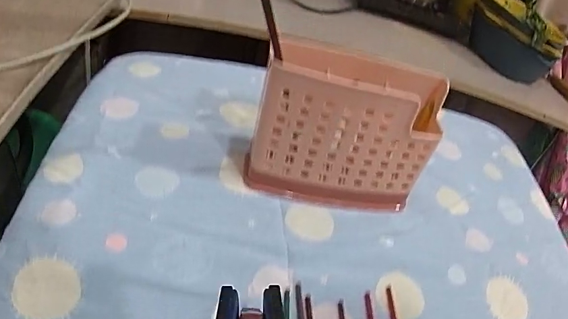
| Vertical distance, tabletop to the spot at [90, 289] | 0 mm |
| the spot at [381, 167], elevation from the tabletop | 57 mm |
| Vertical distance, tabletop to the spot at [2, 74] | 67 mm |
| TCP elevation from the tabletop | 191 mm |
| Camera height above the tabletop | 308 mm |
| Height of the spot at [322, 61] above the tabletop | 128 mm |
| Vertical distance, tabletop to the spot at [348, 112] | 113 mm |
